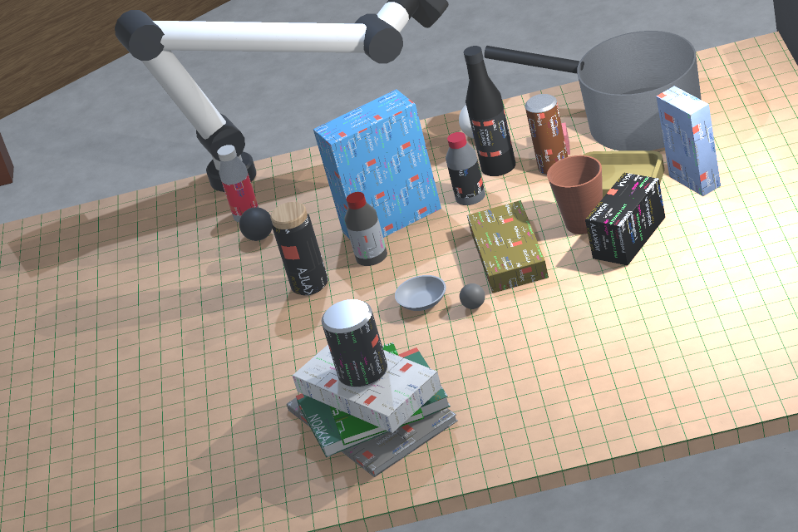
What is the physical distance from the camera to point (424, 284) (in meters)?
3.19

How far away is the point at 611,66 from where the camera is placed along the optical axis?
3.48 meters

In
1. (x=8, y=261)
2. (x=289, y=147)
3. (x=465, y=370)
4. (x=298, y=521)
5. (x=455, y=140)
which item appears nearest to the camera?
(x=298, y=521)

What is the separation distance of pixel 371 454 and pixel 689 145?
742 millimetres

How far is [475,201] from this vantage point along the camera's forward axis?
3350mm

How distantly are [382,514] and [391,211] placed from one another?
67.2 cm

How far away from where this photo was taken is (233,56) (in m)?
5.64

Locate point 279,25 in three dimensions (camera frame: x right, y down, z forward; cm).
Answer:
(-19.9, -40.2, 337.2)

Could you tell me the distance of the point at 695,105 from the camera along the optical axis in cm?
315.4

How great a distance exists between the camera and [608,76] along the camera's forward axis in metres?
3.49

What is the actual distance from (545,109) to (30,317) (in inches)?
36.37

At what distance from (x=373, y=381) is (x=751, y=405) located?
53.5cm

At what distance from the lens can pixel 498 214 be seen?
127.99 inches

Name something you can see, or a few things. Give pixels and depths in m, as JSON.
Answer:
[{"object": "bottle", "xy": [487, 117], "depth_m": 3.334}]

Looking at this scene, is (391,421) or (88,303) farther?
(88,303)

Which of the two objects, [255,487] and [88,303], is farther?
[88,303]

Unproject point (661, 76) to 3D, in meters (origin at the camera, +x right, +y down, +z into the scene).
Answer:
(0.454, -0.329, 3.492)

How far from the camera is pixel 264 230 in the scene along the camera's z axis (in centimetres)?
337.3
